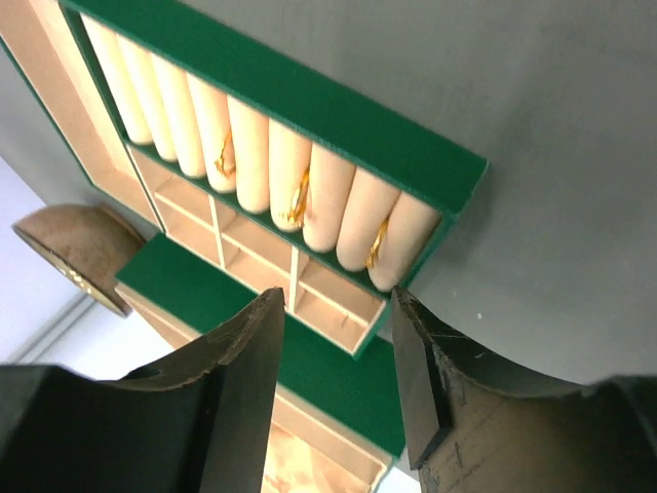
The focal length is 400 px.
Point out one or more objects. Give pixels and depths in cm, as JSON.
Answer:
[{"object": "bench", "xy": [534, 154], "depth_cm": 10.9}, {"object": "flat green tray", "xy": [308, 103], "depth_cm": 12.1}]

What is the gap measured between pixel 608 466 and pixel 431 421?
53 mm

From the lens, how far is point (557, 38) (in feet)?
0.283

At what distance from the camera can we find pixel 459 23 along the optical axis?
0.095m

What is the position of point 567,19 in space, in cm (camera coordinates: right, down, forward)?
(4.9, -4.8, 8.3)

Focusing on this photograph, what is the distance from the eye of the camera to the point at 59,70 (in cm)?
21.0

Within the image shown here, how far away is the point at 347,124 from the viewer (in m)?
0.119

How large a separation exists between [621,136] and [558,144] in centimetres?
1.3

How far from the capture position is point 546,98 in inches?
3.80

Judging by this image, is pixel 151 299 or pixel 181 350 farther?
pixel 151 299

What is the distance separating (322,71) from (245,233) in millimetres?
115

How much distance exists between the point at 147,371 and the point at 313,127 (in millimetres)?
77

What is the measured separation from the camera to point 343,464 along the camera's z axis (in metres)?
0.363

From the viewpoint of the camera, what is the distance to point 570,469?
0.040m

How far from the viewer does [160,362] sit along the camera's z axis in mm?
82

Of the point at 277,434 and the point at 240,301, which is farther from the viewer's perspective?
the point at 277,434

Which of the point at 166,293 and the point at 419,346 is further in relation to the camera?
the point at 166,293

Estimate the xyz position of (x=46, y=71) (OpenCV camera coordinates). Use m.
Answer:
(-0.148, -0.091, 0.205)
